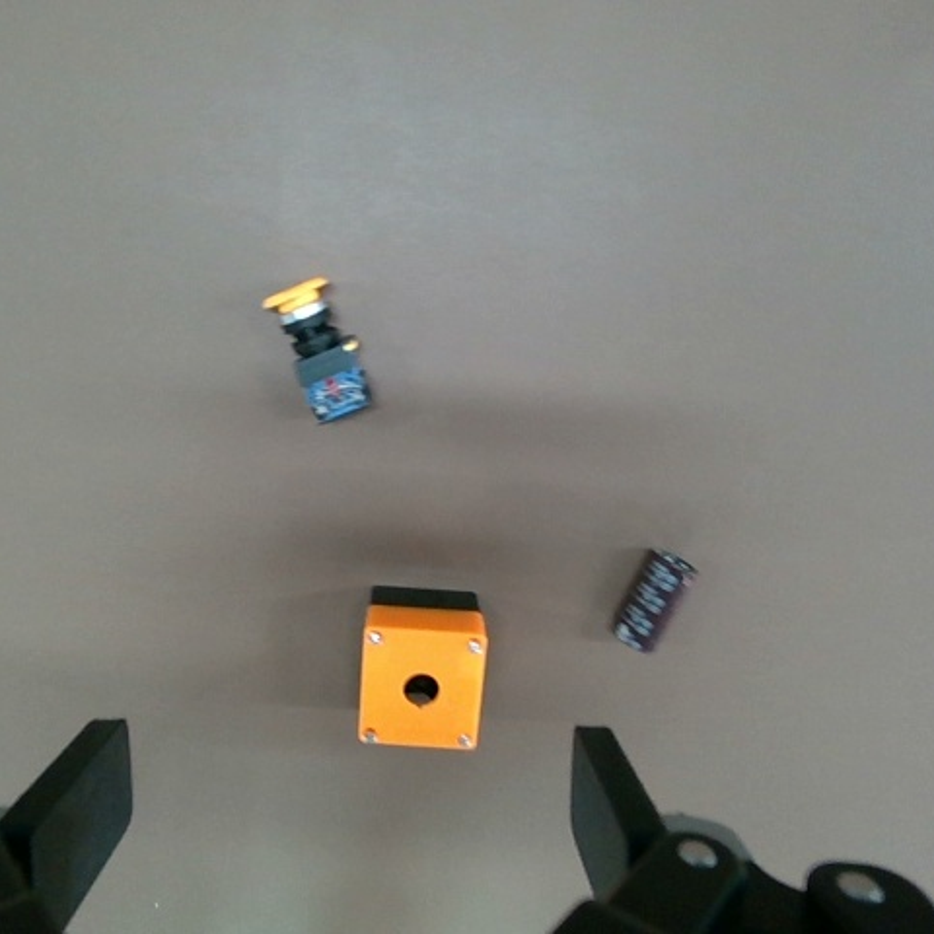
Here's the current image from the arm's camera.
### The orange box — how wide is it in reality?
About 7.2cm.

